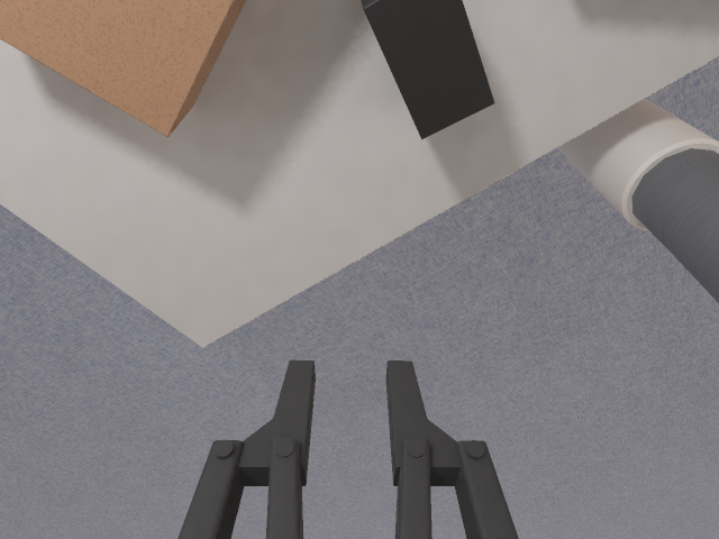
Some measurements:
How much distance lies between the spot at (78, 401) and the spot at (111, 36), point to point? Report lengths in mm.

Looks like 1789 mm.

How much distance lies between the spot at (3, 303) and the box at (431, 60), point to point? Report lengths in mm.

Looks like 1573 mm.

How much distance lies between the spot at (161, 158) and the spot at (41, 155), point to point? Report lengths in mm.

Looks like 98 mm.

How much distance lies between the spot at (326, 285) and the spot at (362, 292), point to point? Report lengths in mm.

Looks like 114 mm.

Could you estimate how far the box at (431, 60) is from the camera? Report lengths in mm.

Approximately 258 mm.

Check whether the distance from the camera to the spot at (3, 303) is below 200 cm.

Yep.

